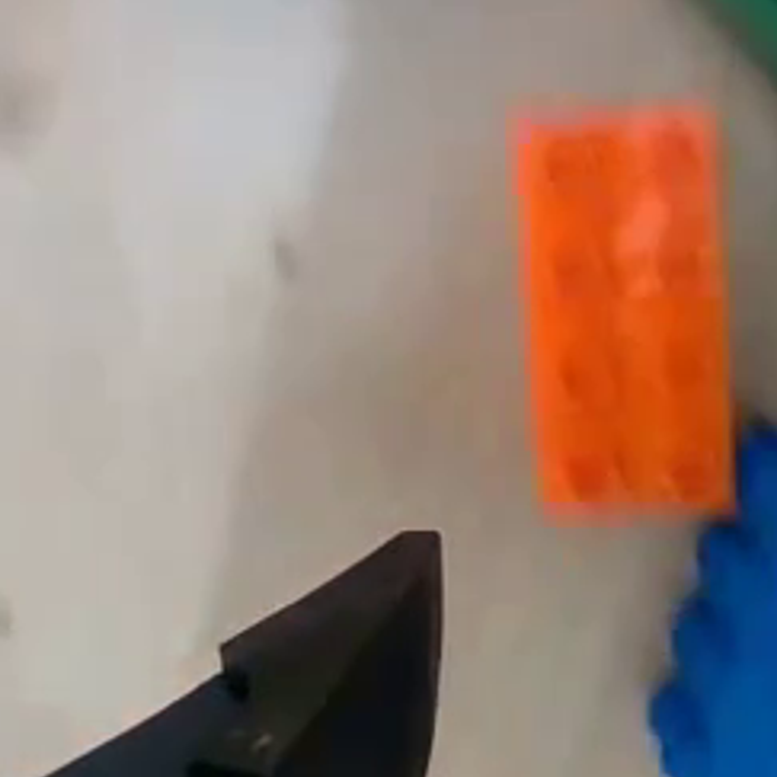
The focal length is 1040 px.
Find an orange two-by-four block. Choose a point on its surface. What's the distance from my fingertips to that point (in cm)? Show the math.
Where the fingertips would meet: pixel (635, 603), depth ≈ 11.0 cm
Orange two-by-four block: pixel (621, 308), depth ≈ 16.1 cm
Forward = object depth - fingertip depth = 16.1 - 11.0 = 5.1 cm
Right of the fingertips ≈ 0.3 cm
Down from the fingertips ≈ -3.7 cm
Straight-line distance = sqrt(forward^2 + right^2 + down^2) = sqrt(5.1^2 + 0.3^2 + (-3.7)^2) = 6.3 cm
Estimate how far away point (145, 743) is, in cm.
6.6
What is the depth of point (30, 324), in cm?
17.8
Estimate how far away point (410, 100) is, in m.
0.17
